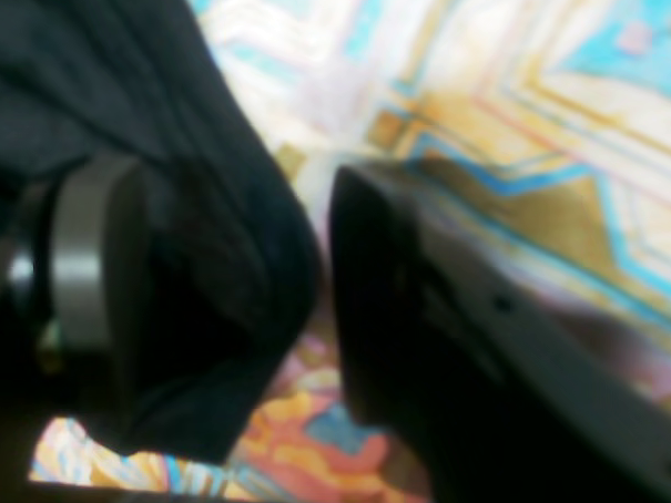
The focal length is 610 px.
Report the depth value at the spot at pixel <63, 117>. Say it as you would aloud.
One hundred forty-nine millimetres.
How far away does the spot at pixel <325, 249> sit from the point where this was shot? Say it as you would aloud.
One hundred thirty-eight millimetres.
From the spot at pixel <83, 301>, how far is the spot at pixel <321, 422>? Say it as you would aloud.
Eighty-five millimetres.
